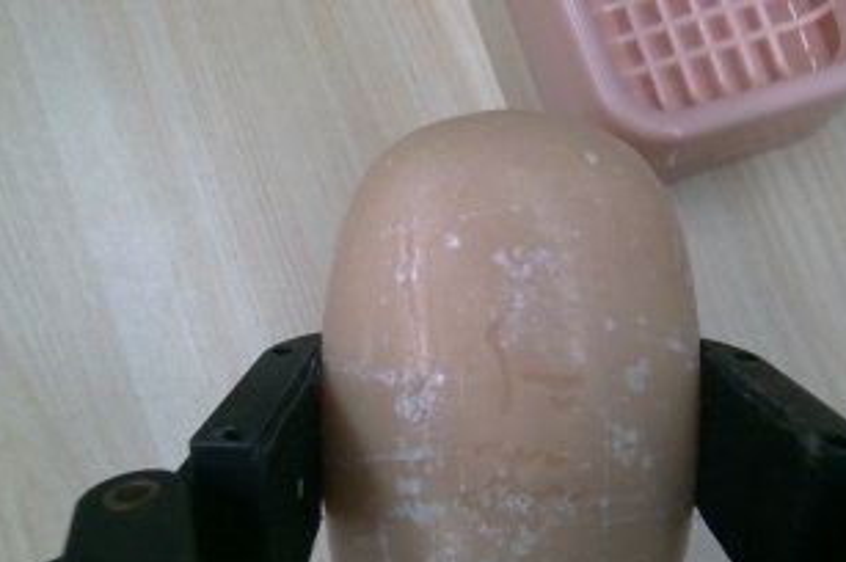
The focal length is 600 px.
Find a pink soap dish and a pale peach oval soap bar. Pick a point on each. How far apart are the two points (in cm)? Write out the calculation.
Pink soap dish: at (712, 78), depth ~ 14.9 cm
Pale peach oval soap bar: at (508, 398), depth ~ 6.9 cm
Offset in the image plane ~ 9.3 cm
Depth offset = 14.9 - 6.9 = 8.0 cm
Straight-line distance = sqrt(offset in the image plane**2 + depth offset**2) = sqrt(9.3**2 + 8.0**2) = 12.3 cm
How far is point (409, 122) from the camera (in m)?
0.175
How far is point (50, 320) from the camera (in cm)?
16.6
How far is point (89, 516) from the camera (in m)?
0.060
